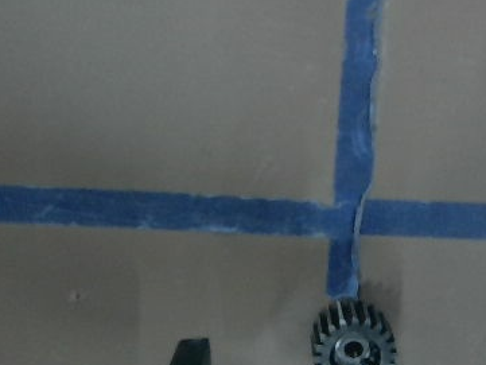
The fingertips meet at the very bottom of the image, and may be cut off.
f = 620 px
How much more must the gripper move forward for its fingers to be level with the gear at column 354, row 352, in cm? about 0.6 cm
